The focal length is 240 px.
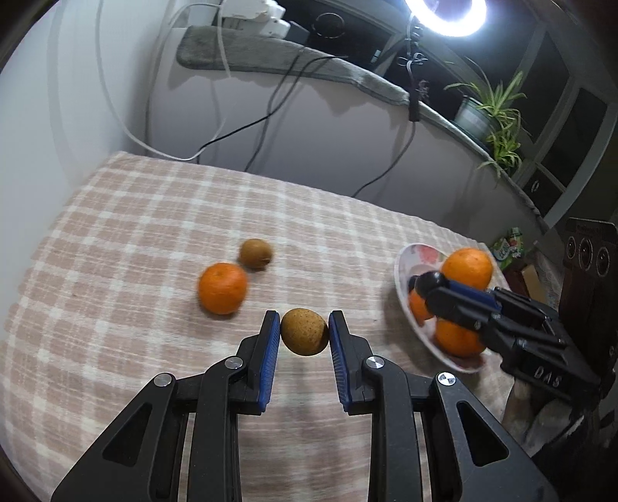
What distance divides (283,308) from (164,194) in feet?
0.604

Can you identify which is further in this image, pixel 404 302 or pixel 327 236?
pixel 327 236

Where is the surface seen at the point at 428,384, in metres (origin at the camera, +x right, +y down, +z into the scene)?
(0.044, 0.046, 0.068)

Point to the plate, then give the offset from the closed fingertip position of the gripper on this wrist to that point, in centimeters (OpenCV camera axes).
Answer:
[406, 270], offset (11.7, -1.9, 12.7)

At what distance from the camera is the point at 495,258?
0.745 metres

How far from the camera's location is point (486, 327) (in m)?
0.106

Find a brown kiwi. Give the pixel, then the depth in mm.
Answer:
(304, 331), 118 mm

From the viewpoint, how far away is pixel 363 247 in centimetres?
29.2

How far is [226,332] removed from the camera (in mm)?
166

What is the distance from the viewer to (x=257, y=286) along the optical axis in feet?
0.668

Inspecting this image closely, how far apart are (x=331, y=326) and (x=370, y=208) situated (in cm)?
29.6

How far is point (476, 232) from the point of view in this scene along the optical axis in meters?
0.704

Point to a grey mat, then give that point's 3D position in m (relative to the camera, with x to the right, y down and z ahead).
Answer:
(290,58), at (-0.025, -0.330, 0.292)

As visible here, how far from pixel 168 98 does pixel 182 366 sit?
1.444 feet

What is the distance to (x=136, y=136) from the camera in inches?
12.43

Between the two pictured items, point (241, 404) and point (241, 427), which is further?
point (241, 427)

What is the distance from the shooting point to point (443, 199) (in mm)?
580

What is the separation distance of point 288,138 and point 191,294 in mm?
367

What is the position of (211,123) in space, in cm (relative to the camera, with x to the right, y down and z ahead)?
(-17.7, -25.1, 37.3)

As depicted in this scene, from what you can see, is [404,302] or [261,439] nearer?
[261,439]

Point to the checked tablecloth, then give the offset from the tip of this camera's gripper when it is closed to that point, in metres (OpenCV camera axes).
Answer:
(135, 216), offset (-0.173, -0.077, 0.065)
